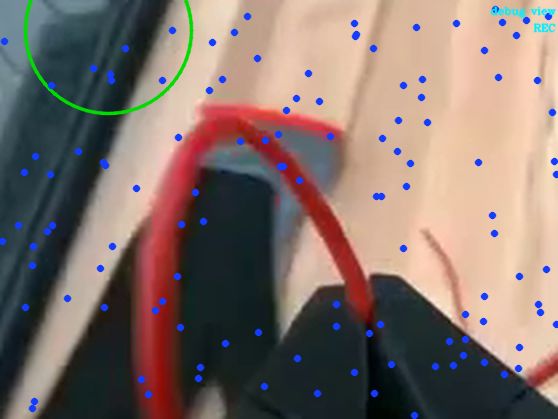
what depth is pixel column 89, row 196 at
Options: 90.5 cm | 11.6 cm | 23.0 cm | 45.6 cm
45.6 cm
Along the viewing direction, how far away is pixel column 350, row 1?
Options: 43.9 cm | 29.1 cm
43.9 cm
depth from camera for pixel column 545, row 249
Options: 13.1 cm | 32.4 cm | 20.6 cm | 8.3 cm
32.4 cm
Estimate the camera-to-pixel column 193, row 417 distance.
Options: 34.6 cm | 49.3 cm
34.6 cm
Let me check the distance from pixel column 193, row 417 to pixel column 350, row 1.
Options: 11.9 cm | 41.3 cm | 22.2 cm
22.2 cm
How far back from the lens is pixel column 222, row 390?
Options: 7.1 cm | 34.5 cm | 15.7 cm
34.5 cm
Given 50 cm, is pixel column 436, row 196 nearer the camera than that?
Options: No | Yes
Yes
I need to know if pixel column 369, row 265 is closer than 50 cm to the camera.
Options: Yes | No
Yes
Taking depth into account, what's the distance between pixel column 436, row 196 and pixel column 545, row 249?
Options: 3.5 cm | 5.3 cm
5.3 cm
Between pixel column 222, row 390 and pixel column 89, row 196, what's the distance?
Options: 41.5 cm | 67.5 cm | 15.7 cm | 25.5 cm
15.7 cm
